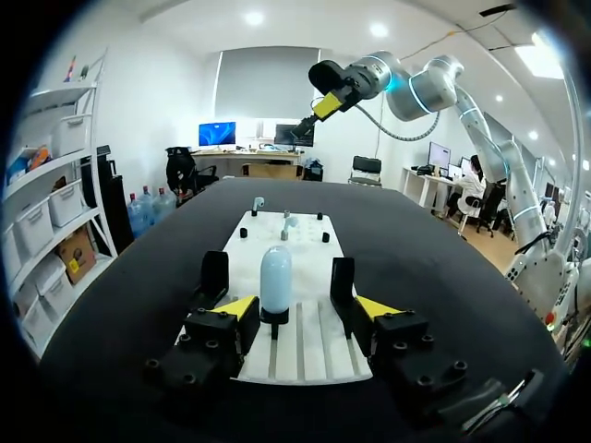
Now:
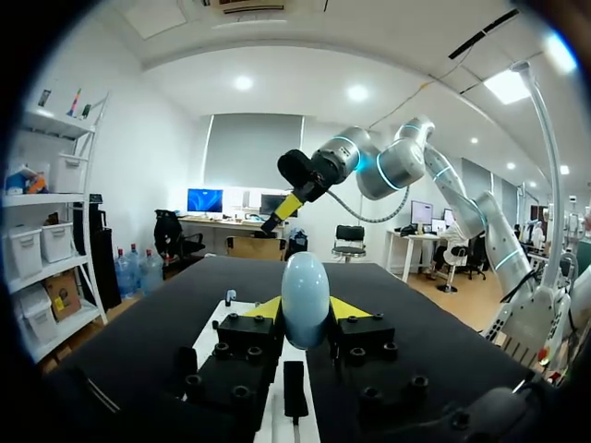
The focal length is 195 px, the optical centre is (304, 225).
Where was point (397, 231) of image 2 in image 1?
[414, 169]
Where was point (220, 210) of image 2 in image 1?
[233, 142]
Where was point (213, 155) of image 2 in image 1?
[224, 90]
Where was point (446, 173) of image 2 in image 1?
[473, 113]
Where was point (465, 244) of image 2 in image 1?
[480, 196]
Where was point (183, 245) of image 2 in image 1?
[196, 179]
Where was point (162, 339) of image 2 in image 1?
[182, 255]
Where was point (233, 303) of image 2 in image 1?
[259, 213]
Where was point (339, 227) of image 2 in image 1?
[356, 158]
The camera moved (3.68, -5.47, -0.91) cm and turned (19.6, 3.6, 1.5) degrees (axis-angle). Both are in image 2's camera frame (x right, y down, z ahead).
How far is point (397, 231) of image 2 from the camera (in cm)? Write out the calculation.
In image 1: (414, 169)
Lens distortion: too large to triangulate
Estimated depth ≈ 246.2 cm
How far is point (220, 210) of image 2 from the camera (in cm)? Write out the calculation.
In image 1: (233, 142)
Lens distortion: too large to triangulate
Estimated depth ≈ 258.5 cm
